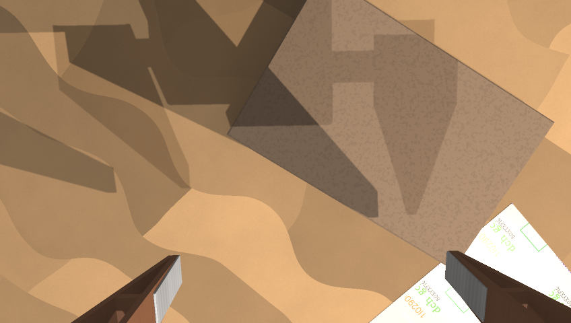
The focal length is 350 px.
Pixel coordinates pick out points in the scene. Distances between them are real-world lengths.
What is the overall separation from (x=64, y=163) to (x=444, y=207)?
185 millimetres

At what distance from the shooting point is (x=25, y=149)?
177mm

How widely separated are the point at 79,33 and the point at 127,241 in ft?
0.347

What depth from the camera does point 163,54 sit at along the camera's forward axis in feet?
0.565

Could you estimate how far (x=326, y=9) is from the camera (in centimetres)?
15.1

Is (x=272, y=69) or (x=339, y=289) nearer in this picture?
(x=272, y=69)

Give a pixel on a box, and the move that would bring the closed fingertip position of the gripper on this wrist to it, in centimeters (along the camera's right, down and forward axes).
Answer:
[388,124], offset (3.5, -5.5, 2.5)

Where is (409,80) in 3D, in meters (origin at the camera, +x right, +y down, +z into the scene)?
(0.054, -0.035, 0.155)

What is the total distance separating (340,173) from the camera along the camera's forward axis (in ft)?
0.523

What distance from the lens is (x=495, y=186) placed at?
0.160m

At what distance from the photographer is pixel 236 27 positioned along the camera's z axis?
0.171 meters

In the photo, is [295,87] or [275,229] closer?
[295,87]

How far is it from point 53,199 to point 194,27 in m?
0.113

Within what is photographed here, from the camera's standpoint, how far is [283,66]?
0.154m

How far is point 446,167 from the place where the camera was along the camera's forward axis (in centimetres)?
15.9

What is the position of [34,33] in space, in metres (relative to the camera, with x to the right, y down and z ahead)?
(-0.121, -0.062, 0.171)

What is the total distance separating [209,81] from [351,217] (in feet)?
0.326
